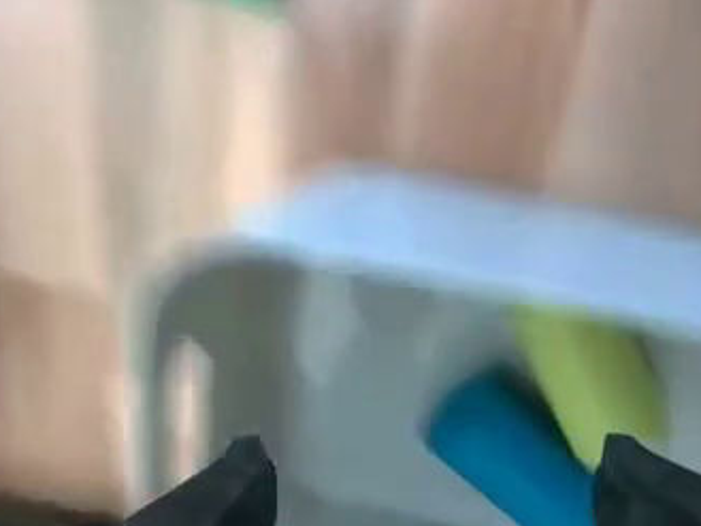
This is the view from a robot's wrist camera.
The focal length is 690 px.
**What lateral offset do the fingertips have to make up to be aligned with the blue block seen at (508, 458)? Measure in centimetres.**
right by 3.2 centimetres

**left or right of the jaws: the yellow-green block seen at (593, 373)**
right

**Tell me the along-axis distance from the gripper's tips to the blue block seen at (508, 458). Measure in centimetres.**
9.1 centimetres

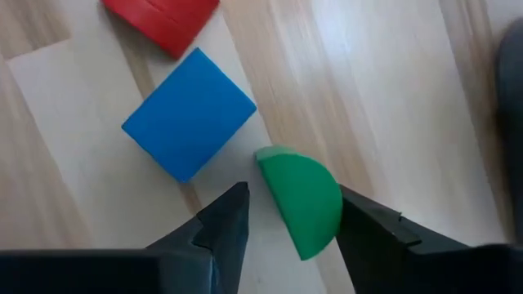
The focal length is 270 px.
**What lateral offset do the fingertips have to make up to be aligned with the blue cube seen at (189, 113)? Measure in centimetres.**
left by 3.6 centimetres

